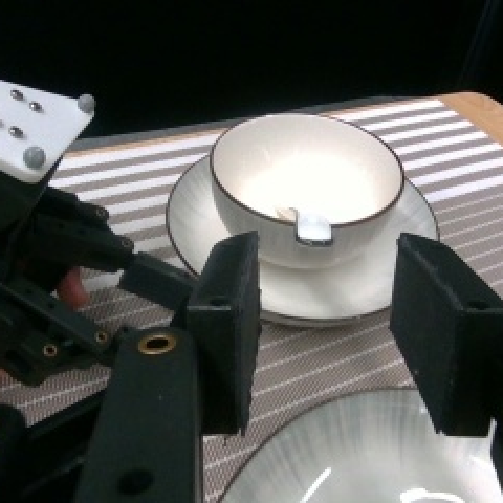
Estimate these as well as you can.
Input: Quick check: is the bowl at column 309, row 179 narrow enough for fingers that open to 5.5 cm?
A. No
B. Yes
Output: A
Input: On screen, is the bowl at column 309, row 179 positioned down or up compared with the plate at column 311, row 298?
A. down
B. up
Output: B
